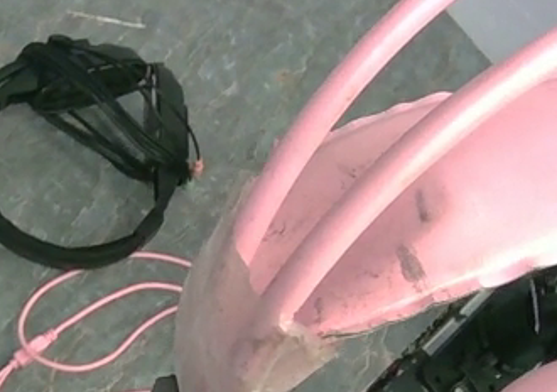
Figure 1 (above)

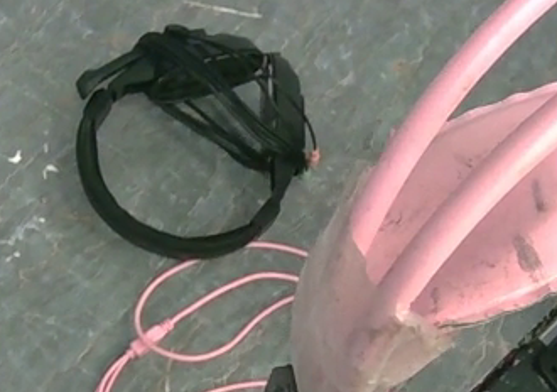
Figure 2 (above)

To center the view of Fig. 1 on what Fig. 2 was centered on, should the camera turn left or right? left
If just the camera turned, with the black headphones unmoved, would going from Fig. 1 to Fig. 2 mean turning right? no
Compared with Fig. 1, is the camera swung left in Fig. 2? yes
